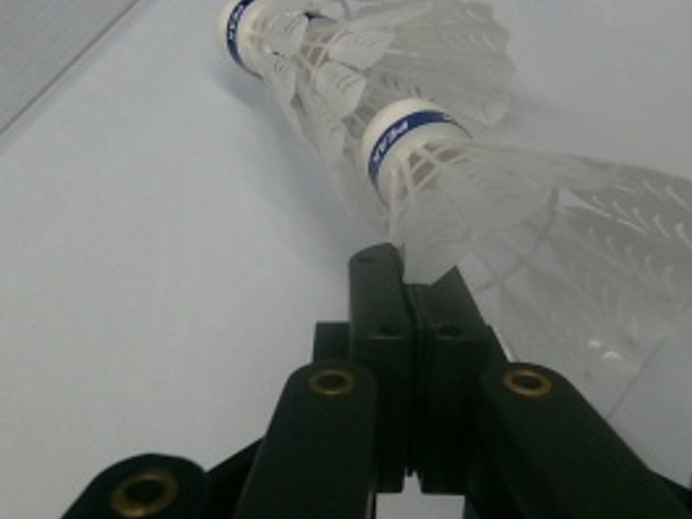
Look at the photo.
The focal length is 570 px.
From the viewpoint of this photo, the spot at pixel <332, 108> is 14 centimeters away.
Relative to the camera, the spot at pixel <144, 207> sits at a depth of 20 centimeters.
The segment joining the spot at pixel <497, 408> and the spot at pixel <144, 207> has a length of 17 centimeters.
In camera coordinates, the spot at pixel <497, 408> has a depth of 7 centimeters.
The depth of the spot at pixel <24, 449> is 18 centimeters.
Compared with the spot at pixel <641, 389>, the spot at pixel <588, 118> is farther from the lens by 4 centimeters.
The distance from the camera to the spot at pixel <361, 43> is 14 centimeters.
